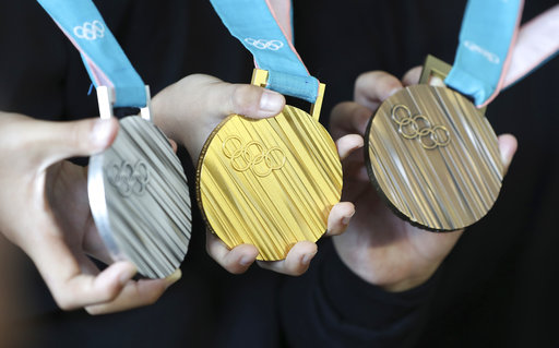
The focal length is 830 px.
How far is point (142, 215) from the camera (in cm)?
42.5
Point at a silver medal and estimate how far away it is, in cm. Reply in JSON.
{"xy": [140, 198], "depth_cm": 42.7}
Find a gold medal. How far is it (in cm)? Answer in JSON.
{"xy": [269, 179], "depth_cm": 48.6}
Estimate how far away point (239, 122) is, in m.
0.478
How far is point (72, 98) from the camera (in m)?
0.598
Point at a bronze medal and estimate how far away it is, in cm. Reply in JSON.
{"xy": [433, 157], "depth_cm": 53.9}
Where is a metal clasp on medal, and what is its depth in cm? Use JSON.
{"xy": [263, 83], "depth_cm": 49.0}
